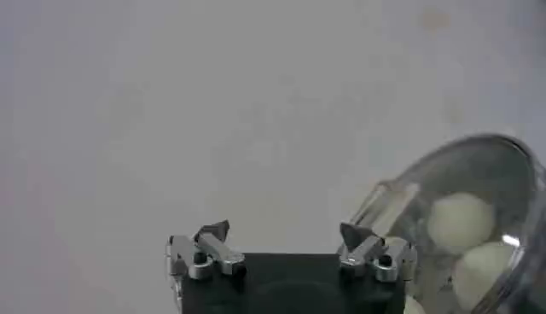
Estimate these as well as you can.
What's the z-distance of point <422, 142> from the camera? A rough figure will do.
61 cm.
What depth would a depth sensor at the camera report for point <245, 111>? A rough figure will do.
61 cm.
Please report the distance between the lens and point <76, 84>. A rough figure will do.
59 cm.
